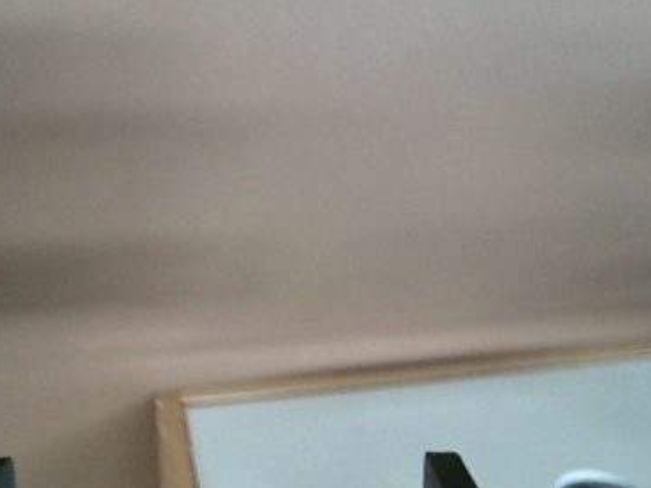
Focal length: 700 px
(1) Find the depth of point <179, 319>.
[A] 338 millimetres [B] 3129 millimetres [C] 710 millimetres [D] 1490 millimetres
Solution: [A]
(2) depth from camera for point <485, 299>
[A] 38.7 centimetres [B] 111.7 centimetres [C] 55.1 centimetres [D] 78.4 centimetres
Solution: [A]
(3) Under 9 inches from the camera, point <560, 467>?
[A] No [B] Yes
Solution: [A]
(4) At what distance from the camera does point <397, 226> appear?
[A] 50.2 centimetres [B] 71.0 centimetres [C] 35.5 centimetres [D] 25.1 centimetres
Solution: [C]
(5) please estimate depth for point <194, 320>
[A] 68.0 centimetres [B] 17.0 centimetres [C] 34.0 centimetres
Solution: [C]
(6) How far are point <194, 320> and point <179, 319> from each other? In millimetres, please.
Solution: 7 millimetres
